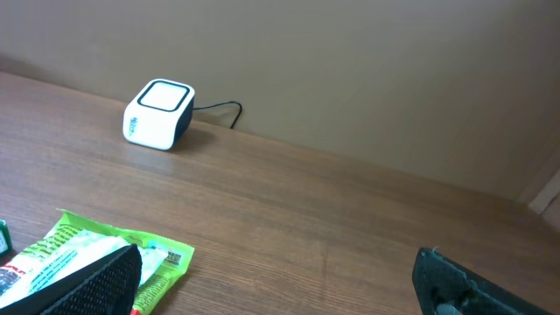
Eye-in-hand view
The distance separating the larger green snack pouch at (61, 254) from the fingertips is 232 mm.
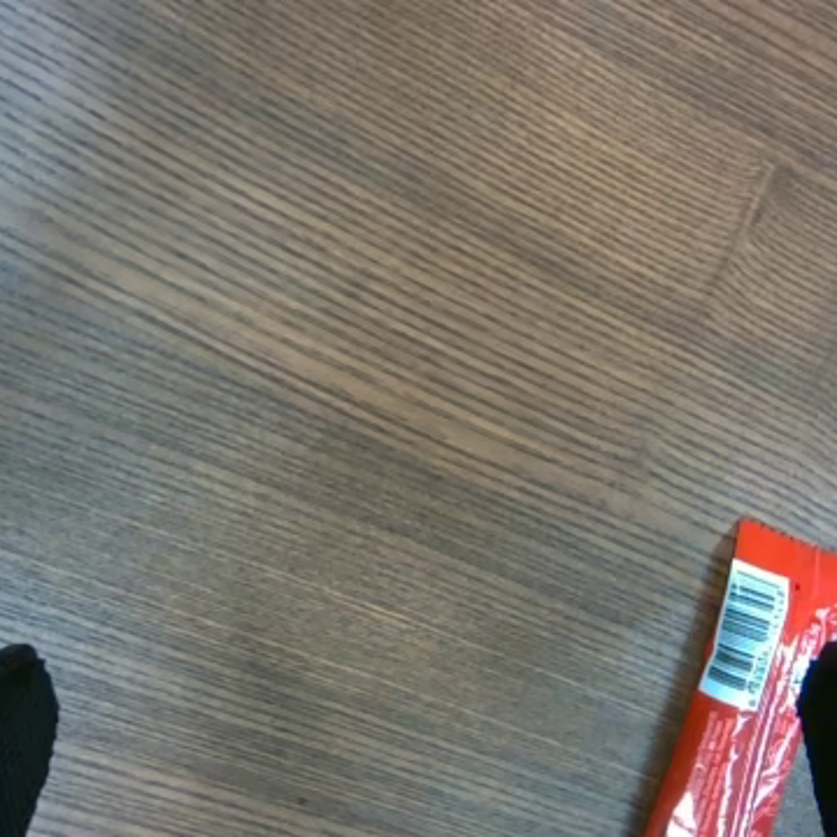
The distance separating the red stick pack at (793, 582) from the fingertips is 124 mm.
